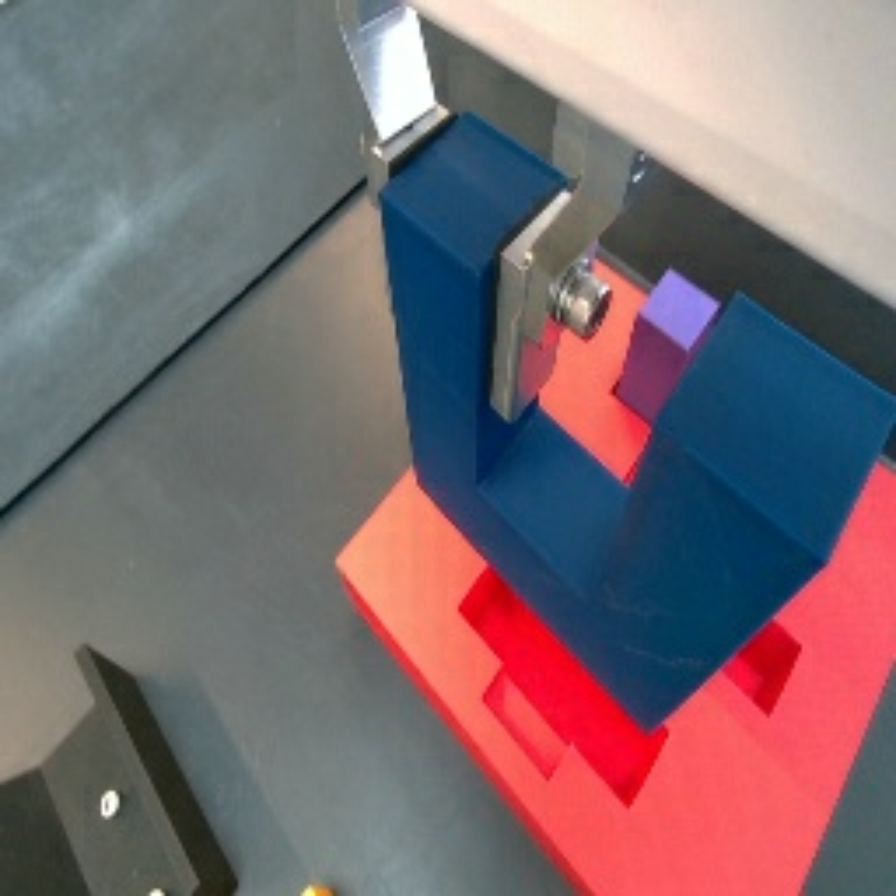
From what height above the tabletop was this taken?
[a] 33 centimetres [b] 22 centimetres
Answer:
a
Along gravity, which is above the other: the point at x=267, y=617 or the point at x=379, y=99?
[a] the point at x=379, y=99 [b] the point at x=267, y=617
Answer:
a
